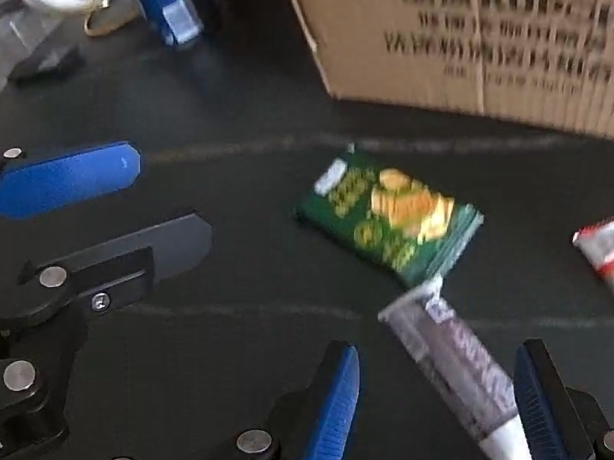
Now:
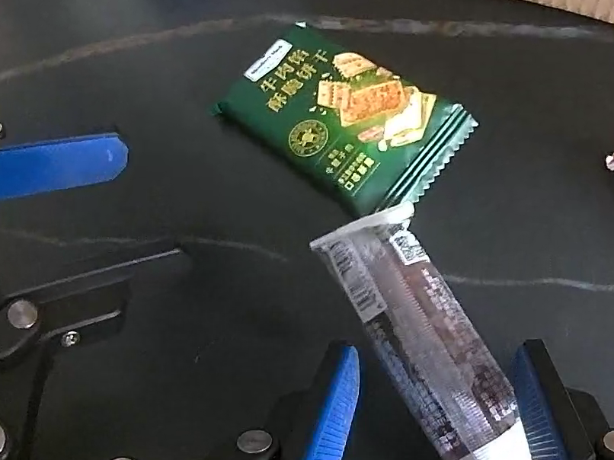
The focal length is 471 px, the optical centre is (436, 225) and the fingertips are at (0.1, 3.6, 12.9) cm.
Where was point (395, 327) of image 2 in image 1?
[435, 361]
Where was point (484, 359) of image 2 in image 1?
[495, 373]
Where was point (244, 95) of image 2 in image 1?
[315, 204]
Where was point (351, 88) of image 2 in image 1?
[395, 197]
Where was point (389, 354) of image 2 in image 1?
[434, 379]
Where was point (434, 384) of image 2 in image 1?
[462, 393]
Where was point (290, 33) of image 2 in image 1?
[344, 153]
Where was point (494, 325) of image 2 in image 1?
[500, 354]
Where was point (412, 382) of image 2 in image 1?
[448, 393]
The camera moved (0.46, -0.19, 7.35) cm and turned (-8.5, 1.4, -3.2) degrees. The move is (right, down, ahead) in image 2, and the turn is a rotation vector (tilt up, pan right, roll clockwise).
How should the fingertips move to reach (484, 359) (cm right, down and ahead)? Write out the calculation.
Match in image 1: (495, 373)
Lens distortion: small
Corrected for the turn = (495, 373) rotated by (8.5, -1.4, 3.2) degrees = (475, 301)
Parallax in y = 301 - 359 = -58 px
Pixels from centre = 301 - 225 = 76 px
Depth = (focal length * move down - pixels from centre * move ahead) / parallax = (471 * (-0.19) - 76 * 7.35) / (-58) = (-89.49 - 558.6) / (-58) = -648.09 / (-58) = 11.2 cm
Right of the camera = (x - centre x) * depth / focal length = (484 - 436) * 11.2 / 471 = 1.1 cm
Down from the camera = (y - centre y) * depth / focal length = (359 - 225) * 11.2 / 471 = 3.2 cm
Offset = (right, down, depth) - fingertips = (1.1, 3.2, 11.2) - (0.1, 3.6, 12.9) = (1.0, -0.4, -1.7) cm
Between the fingers? yes
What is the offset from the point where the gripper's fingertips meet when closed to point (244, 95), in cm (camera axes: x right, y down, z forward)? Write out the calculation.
Match in image 1: (315, 204)
Lens distortion: too large to triangulate
Estimated depth ~ 16.1 cm
Right of the camera ~ -7.2 cm
Down from the camera ~ -4.9 cm
Offset = (right, down, depth) - fingertips = (-7.2, -4.9, 16.1) - (0.1, 3.6, 12.9) = (-7.3, -8.5, 3.2) cm
Between the fingers? no
